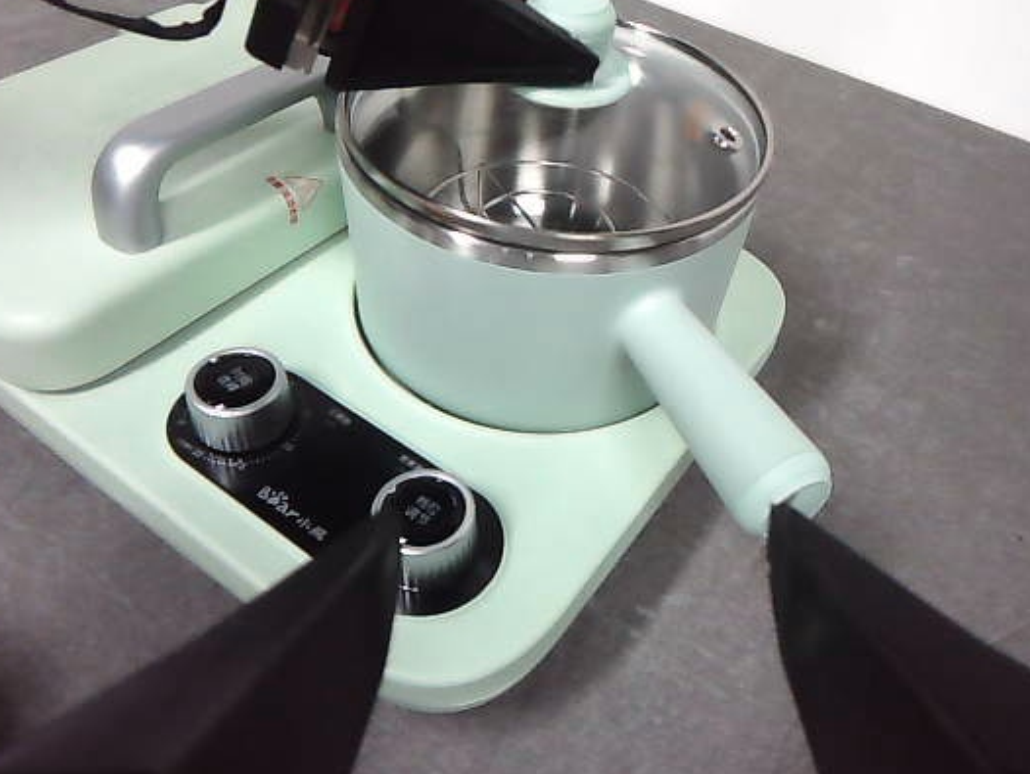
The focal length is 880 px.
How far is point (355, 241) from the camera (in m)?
0.32
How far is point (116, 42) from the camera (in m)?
0.44
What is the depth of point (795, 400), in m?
0.43
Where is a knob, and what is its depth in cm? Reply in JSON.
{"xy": [239, 400], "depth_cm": 30.1}
